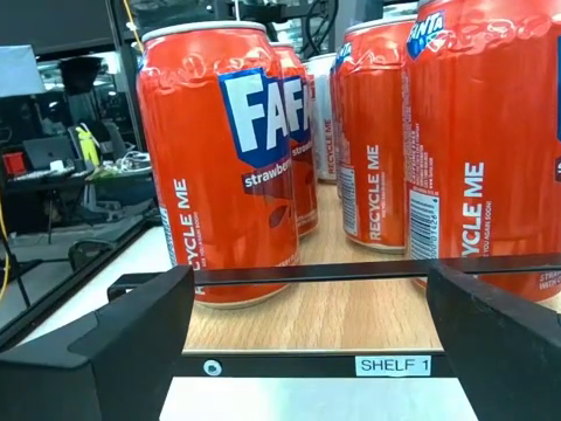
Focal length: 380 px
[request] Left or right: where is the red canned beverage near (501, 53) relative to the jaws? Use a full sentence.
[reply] Relative to my fingers, the red canned beverage near (501, 53) is on my right.
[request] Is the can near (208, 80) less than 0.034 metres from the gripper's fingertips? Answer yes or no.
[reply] no
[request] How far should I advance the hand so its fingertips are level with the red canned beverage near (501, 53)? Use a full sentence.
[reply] Along the gripper's pointing direction, the red canned beverage near (501, 53) lies ahead of the fingertips by 0.035 metres.
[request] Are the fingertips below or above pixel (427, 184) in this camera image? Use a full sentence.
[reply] The fingertips appear below pixel (427, 184) in the camera image.
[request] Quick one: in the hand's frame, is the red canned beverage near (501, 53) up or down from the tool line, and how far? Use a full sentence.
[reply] Looking through the wrist camera, the vertical separation between the gripper's forward line and the red canned beverage near (501, 53) is 0.063 metres up.
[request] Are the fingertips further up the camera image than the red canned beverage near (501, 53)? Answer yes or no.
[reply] No.
